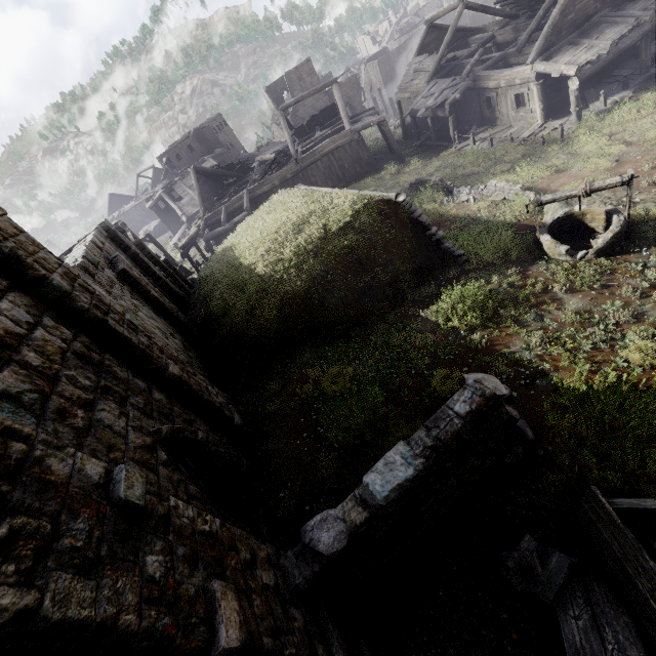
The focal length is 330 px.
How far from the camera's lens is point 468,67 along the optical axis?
2167 cm

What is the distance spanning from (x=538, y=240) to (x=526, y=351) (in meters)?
4.60

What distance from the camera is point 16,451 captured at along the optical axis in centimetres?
223

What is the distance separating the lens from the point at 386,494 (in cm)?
409

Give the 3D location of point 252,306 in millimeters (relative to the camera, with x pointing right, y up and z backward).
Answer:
(-2383, 665, -10375)

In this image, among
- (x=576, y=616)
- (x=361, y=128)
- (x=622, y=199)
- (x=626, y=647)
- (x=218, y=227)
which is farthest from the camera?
(x=218, y=227)

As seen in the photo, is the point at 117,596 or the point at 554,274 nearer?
the point at 117,596

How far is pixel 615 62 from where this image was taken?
1945cm

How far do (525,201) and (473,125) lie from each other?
15311mm

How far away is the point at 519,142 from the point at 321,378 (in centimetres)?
1949

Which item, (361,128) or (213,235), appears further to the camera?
(213,235)

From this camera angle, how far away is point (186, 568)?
275cm

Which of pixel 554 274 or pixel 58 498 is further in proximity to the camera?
pixel 554 274

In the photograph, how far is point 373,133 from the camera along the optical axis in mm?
38812

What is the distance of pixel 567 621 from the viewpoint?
3.88 metres

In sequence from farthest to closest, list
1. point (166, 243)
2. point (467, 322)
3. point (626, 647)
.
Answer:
point (166, 243) > point (467, 322) > point (626, 647)

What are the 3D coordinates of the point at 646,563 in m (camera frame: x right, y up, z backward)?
(3.64, -2.69, -3.75)

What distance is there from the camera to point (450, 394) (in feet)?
23.6

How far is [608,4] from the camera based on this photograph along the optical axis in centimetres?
1788

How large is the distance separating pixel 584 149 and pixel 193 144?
47.6 meters

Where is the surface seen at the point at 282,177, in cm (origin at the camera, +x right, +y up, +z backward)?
(-356, 1173, -2562)

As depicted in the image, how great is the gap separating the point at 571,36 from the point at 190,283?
91.5 feet

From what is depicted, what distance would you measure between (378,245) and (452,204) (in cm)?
726
